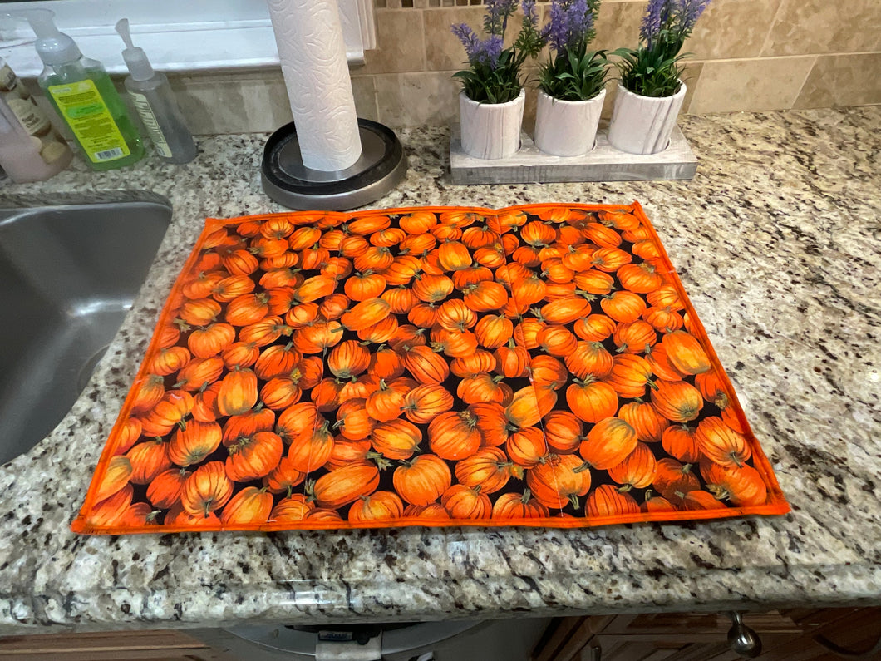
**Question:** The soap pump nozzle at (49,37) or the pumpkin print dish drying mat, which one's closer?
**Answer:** the pumpkin print dish drying mat

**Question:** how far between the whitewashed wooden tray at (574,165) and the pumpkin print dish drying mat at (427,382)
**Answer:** approximately 14.5 in

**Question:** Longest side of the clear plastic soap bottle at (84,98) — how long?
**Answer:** approximately 8.9 in

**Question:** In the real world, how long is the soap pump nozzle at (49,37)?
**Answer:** approximately 3.1 in

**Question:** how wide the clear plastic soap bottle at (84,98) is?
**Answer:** approximately 3.0 in

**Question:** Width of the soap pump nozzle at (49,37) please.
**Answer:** approximately 1.3 in

